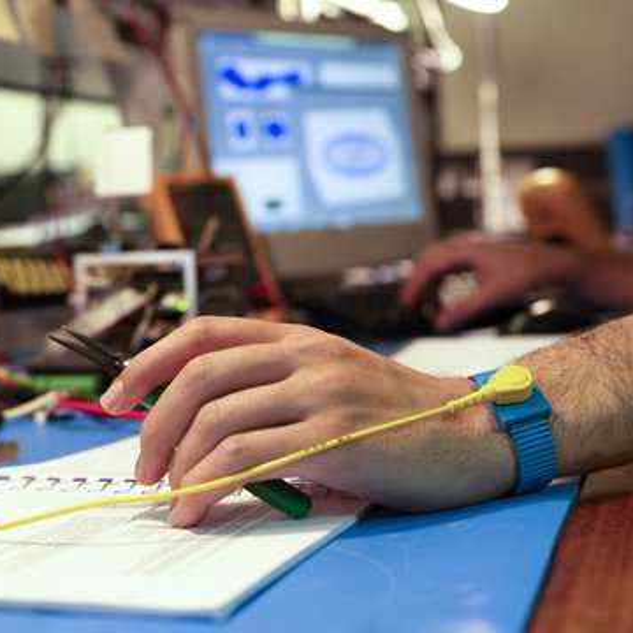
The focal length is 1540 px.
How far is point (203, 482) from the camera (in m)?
1.149
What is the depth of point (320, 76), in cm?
218.4
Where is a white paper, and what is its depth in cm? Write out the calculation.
Location: (468, 352)
Edges: (396, 359), (560, 338)
Apparent size = √((560 - 396)² + (359 - 338)²) = 165 px
Physical size ≈ 17.9 cm
Depth = focal length × physical size / apparent size = 1540 × 17.9 / 165 = 167.1 cm
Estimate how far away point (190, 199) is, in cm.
179.0
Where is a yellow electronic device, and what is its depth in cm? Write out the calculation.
Location: (217, 241)
Edges: (166, 174), (275, 319)
Apparent size = √((275 - 166)² + (319 - 174)²) = 181 px
Physical size ≈ 21.0 cm
Depth = focal length × physical size / apparent size = 1540 × 21.0 / 181 = 178.7 cm
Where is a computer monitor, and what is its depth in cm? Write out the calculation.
Location: (315, 136)
Edges: (231, 13), (396, 255)
Apparent size = √((396 - 231)² + (255 - 13)²) = 293 px
Physical size ≈ 41.1 cm
Depth = focal length × physical size / apparent size = 1540 × 41.1 / 293 = 216.0 cm
